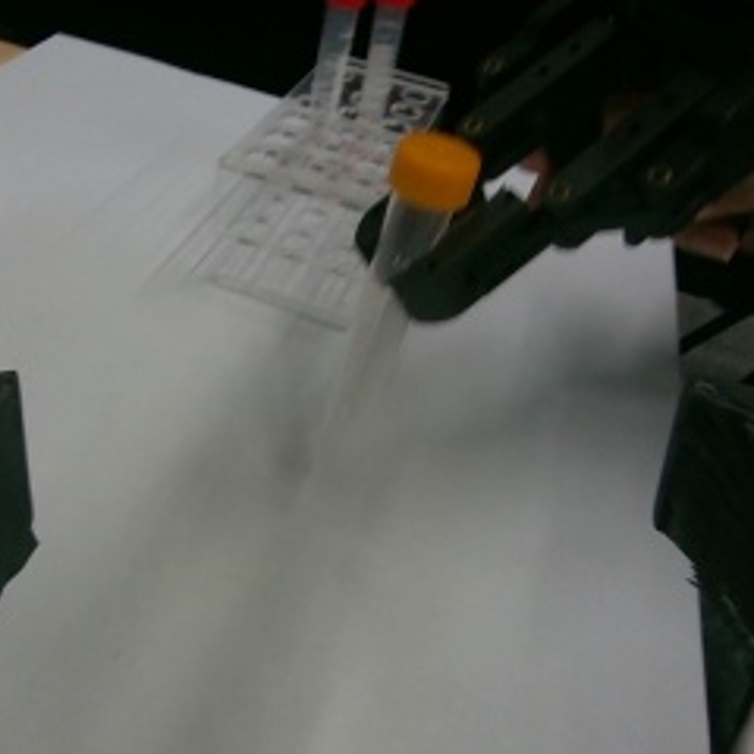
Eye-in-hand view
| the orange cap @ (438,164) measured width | 2 cm. |
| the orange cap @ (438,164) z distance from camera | 16 cm. |
